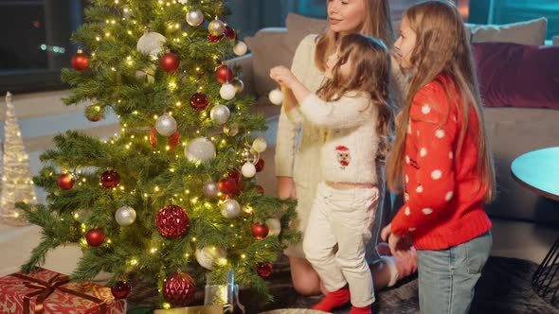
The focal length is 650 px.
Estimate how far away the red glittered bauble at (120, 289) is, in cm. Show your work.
Edge pixels: (110, 289), (131, 289)
True size ≈ 6.4 cm
Size in pixels = 131 - 110 = 21 px
Distance from the camera = focal length * true size / size in pixels = 650 * 6.4 / 21 = 198.1 cm
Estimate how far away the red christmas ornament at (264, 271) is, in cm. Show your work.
Edge pixels: (256, 269), (273, 269)
True size ≈ 5.7 cm
Size in pixels = 273 - 256 = 17 px
Distance from the camera = focal length * true size / size in pixels = 650 * 5.7 / 17 = 217.9 cm
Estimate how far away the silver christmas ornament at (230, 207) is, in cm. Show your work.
Edge pixels: (220, 209), (241, 209)
True size ≈ 6.4 cm
Size in pixels = 241 - 220 = 21 px
Distance from the camera = focal length * true size / size in pixels = 650 * 6.4 / 21 = 198.1 cm
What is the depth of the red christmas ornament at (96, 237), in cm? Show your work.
Edge pixels: (84, 237), (106, 237)
True size ≈ 6.4 cm
Size in pixels = 106 - 84 = 22 px
Distance from the camera = focal length * true size / size in pixels = 650 * 6.4 / 22 = 189.1 cm
